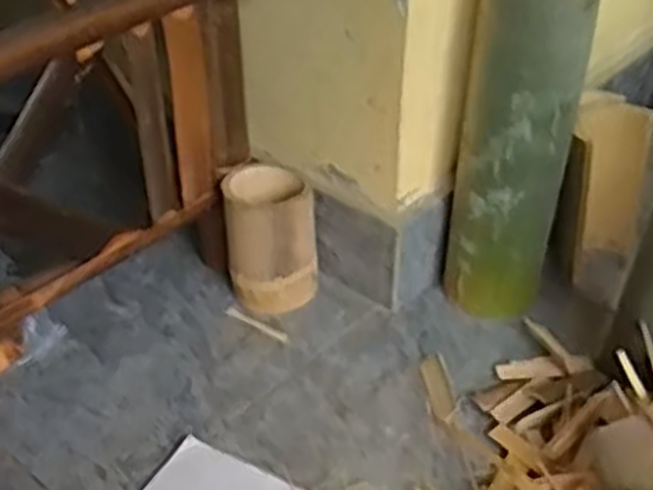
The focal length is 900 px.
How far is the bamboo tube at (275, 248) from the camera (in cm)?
89.2
